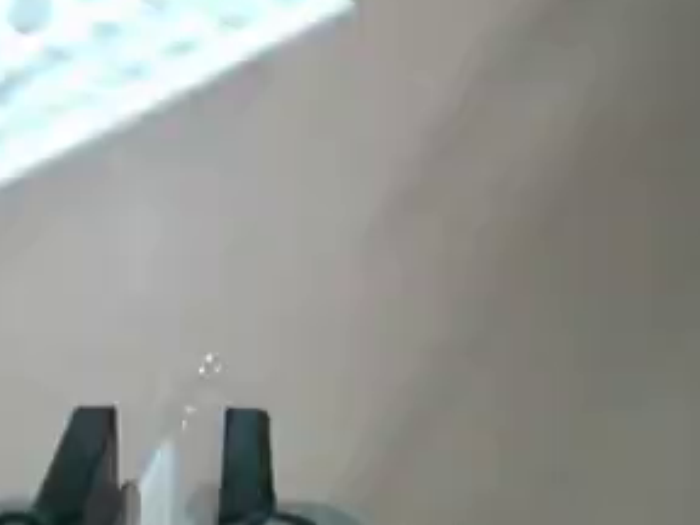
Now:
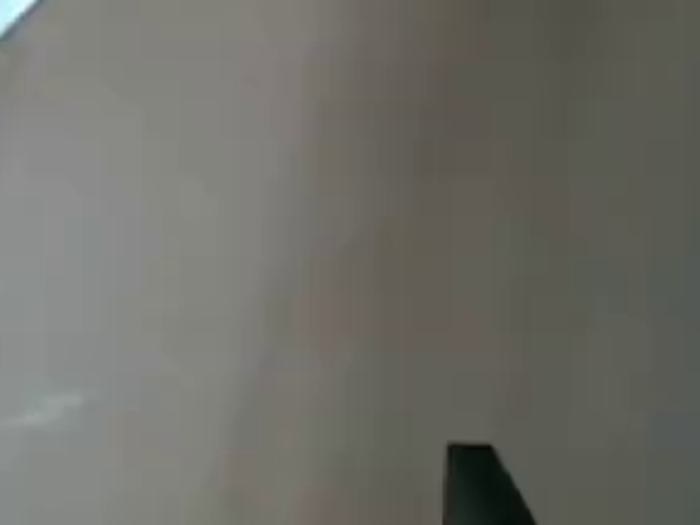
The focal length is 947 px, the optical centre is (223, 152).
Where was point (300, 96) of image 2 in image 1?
[608, 259]
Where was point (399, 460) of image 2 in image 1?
out of view
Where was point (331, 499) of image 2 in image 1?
out of view
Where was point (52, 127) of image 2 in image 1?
[276, 190]
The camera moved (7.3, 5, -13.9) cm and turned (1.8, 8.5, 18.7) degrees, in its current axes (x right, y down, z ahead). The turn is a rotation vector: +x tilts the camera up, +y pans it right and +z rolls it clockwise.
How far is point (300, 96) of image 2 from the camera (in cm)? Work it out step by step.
Match in image 1: (608, 259)
Lens distortion: small
Corrected for the turn = (608, 259) rotated by (-1.8, -8.5, -18.7) degrees = (473, 182)
Disparity in x = 473 - 300 = 173 px
Pixels from centre = 473 - 223 = 250 px
Depth = (focal length · move right - pixels from centre · move ahead) / disparity = (947 · 7.3 - 250 · (-13.9)) / 173 = (6913.1 - (-3475)) / 173 = 10388.1 / 173 = 60.0 cm
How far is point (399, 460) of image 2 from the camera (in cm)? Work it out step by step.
Match in image 1: out of view, so can't triangulate
Estimated depth ≈ 61.3 cm
